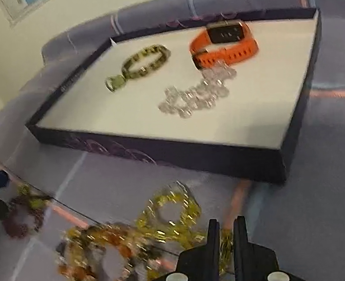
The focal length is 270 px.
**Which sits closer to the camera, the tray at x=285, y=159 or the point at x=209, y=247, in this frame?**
The point at x=209, y=247.

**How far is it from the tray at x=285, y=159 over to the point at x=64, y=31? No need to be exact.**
64 centimetres.

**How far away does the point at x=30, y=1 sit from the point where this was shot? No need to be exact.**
58 centimetres.

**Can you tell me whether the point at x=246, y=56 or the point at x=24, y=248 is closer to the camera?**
The point at x=24, y=248.

